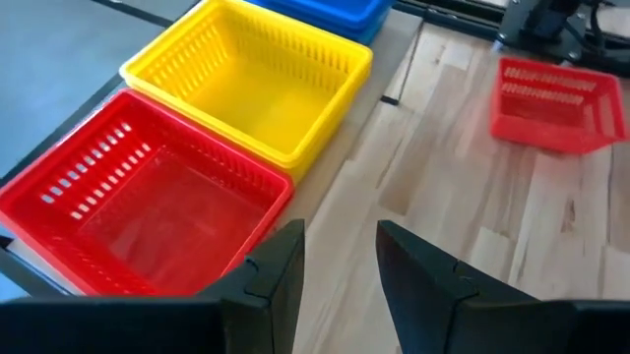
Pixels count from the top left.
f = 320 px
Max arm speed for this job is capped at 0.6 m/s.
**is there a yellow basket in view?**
Yes, there's a yellow basket in view.

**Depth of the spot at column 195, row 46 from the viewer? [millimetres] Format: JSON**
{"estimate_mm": 273}

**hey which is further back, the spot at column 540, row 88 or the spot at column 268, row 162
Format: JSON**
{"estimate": "spot at column 540, row 88"}

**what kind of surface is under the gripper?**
It's a light wood-plank surface, like a butcher-block tabletop.

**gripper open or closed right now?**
The gripper is open, with a clear gap between its fingers.

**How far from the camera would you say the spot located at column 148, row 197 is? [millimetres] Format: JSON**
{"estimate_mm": 263}

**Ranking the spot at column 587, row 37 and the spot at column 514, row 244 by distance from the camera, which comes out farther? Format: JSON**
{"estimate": "spot at column 587, row 37"}

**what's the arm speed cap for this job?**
0.6 m/s

